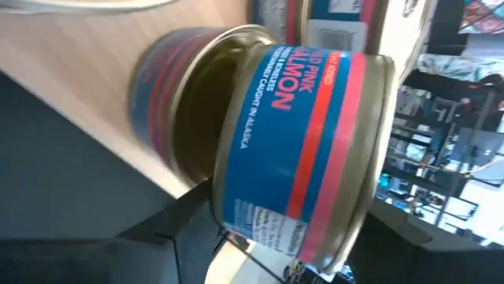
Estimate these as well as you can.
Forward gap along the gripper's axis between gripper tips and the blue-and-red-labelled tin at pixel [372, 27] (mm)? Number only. 42
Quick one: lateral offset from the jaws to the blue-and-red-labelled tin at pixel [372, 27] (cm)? right: 4.8
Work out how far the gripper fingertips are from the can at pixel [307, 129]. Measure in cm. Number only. 4.3
